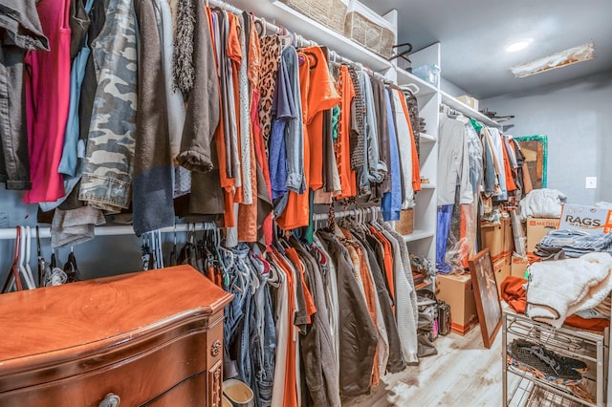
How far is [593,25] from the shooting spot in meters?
2.28

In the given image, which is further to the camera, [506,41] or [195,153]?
[506,41]

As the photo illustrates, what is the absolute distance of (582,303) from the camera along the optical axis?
1.13m

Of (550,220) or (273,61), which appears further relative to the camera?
(550,220)

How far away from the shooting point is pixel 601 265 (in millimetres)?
1133

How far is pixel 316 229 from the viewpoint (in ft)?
5.45

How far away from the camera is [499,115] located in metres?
3.98

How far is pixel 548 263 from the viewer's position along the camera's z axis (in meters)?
1.25

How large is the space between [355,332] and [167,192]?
1.06m

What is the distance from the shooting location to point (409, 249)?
2.48 metres

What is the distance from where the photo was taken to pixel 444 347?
211 cm

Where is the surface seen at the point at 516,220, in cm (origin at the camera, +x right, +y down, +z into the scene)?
(249, 20, 337)

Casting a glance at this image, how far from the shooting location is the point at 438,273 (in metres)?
2.50

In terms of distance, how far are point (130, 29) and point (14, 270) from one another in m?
0.78

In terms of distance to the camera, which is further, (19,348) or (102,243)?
(102,243)

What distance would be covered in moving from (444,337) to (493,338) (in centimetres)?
34

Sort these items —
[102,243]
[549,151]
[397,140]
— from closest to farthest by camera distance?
1. [102,243]
2. [397,140]
3. [549,151]

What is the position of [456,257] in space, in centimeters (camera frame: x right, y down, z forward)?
(133, 48, 252)

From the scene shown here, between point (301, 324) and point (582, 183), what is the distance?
4072mm

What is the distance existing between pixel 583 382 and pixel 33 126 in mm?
2558

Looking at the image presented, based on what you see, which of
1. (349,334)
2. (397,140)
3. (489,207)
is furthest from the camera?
(489,207)

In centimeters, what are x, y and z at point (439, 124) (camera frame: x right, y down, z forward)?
(115, -68, 247)

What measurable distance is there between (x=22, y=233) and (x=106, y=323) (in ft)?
1.91
